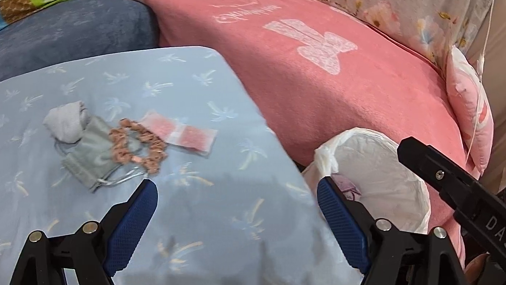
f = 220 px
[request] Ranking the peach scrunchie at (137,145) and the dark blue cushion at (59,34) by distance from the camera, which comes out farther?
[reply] I think the dark blue cushion.
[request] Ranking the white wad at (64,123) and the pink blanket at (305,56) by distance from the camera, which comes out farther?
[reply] I think the pink blanket.
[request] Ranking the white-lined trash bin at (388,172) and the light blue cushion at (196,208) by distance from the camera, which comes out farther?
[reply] I think the white-lined trash bin.
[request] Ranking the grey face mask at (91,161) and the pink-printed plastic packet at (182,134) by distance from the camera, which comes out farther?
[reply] I think the pink-printed plastic packet.
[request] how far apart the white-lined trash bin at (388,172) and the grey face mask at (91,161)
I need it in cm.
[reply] Approximately 51.2 centimeters.
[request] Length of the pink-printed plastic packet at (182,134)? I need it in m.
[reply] Probably 0.101 meters.
